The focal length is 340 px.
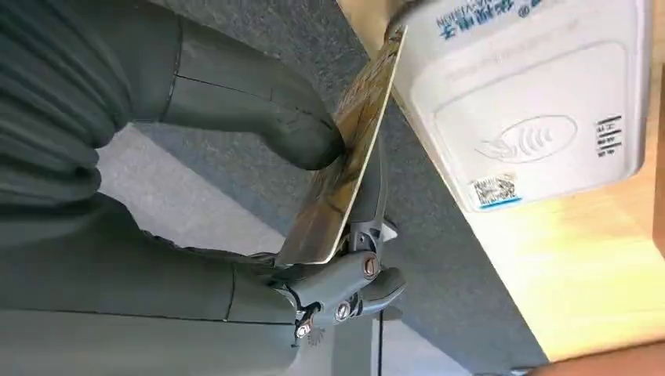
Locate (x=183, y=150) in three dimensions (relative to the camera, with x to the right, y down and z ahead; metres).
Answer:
(-0.612, -0.166, 1.390)

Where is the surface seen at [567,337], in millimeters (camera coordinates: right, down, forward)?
(280, 176, 402)

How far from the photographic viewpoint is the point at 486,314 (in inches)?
92.53

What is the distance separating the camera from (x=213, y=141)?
52.35 inches

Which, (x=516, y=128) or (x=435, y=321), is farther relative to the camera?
(x=435, y=321)

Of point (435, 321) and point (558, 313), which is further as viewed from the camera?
point (435, 321)

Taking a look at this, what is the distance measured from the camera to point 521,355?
9.672ft

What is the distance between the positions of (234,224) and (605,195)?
5.637 ft

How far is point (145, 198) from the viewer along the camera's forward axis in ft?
5.56

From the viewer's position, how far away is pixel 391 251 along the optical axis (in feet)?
5.98

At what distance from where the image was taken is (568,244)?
0.26 metres

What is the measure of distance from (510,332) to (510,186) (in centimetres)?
289.5

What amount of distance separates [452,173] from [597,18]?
8.4cm

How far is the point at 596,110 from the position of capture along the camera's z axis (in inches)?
5.51

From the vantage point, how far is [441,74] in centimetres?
13.8

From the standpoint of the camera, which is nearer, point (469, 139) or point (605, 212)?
point (469, 139)

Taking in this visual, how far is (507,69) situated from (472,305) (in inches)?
95.67

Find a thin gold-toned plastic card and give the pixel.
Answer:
(350,154)
